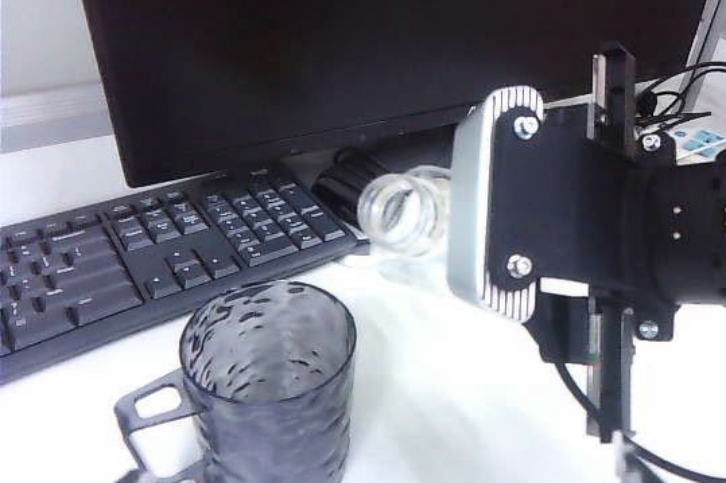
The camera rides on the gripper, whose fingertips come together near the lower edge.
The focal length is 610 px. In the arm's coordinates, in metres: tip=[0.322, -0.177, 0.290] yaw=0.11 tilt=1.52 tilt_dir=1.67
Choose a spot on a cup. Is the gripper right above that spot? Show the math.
Cup: pixel (261, 378)
Spot straight below the gripper: below the picture
Offset right in the picture ≈ -0.080 m
Offset up in the picture ≈ 0.190 m
Picture right, in the arm's axes = (cos(yaw), sin(yaw)) = (cos(0.11), sin(0.11)) = (0.994, 0.110)
Picture up, in the arm's axes = (-sin(yaw), cos(yaw)) = (-0.110, 0.994)
Move = offset right × picture right + offset up × picture up = -0.080 × (0.994, 0.110) + 0.190 × (-0.110, 0.994) = (-0.100, 0.180) m
Goal = tip + move = (0.322, -0.177) + (-0.100, 0.180) = (0.222, 0.003) m
Distance to move = √((-0.100)² + 0.180²) = 0.206 m
Lined up (within 0.02 m)? 0.206 ≥ 0.02, so no
